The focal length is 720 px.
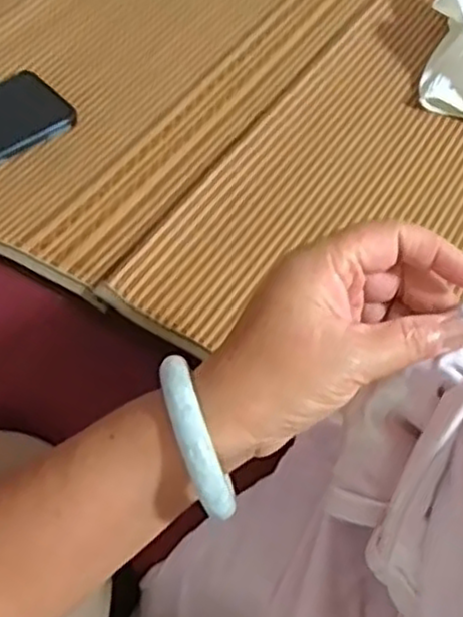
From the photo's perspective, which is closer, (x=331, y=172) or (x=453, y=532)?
(x=453, y=532)

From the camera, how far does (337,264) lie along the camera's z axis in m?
0.315

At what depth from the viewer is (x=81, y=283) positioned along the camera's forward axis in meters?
0.499

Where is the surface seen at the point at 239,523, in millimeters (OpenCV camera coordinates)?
(5, 122, 423)

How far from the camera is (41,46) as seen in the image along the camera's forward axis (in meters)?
0.643

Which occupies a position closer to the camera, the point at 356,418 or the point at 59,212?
the point at 356,418

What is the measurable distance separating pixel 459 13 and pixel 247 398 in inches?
18.30

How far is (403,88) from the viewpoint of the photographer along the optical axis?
0.621 m

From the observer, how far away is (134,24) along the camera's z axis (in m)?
0.667

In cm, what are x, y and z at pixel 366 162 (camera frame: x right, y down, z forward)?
(11.1, -12.1, 58.4)

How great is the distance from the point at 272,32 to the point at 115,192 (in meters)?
0.236

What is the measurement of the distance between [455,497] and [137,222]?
31.0 centimetres

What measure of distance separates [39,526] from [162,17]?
511 millimetres

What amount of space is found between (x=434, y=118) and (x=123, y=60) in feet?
0.915

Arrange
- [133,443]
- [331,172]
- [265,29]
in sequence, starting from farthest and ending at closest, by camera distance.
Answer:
[265,29]
[331,172]
[133,443]

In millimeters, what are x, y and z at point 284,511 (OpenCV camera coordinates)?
(30, 113, 413)

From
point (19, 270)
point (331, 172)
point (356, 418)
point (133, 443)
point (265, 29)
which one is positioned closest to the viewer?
point (133, 443)

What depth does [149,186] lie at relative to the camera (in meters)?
0.553

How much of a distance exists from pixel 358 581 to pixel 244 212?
0.882 ft

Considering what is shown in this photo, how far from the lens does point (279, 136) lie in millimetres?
586

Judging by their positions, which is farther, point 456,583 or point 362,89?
point 362,89

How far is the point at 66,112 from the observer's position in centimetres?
59.4

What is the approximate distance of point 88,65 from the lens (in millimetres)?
632
